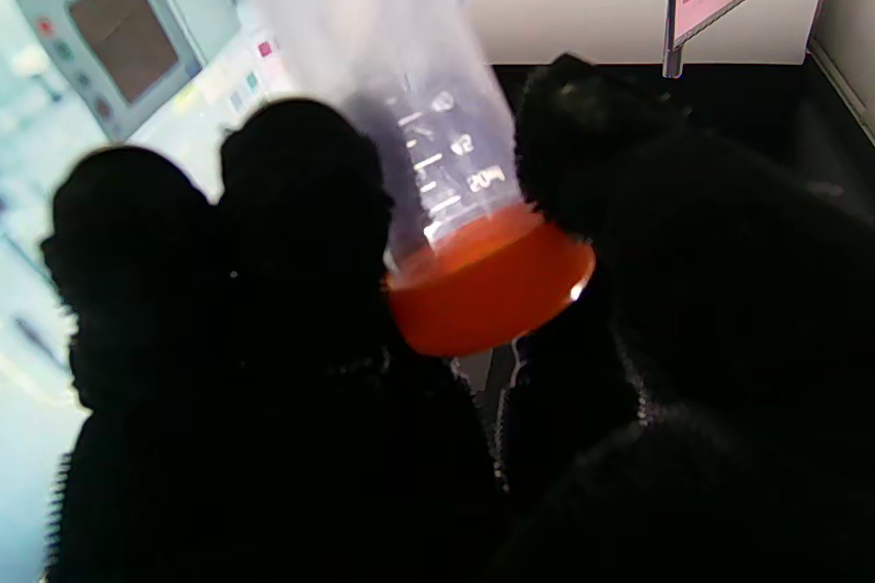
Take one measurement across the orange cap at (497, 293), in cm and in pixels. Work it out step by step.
True size ≈ 2.2 cm
Endpoints: (463, 225), (519, 337)
Apparent size = √((519 - 463)² + (337 - 225)²) = 125 px
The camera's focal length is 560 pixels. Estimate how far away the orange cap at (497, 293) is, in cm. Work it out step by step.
Distance = focal length · true size / apparent size = 560 · 2.2 / 125 = 9.9 cm
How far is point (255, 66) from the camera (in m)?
1.242
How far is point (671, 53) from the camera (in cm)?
96.1
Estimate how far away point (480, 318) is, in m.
0.099
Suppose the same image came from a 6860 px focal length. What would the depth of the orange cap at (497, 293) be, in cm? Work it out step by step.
Distance = focal length · true size / apparent size = 6860 · 2.2 / 125 = 120.7 cm
